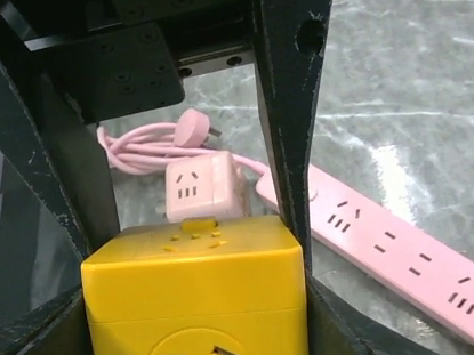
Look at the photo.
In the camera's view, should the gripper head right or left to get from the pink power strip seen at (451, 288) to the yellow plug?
left

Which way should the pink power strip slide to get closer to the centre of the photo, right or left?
left

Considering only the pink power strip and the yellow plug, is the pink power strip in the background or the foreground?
the background

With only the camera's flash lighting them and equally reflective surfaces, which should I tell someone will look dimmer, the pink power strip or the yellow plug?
the pink power strip

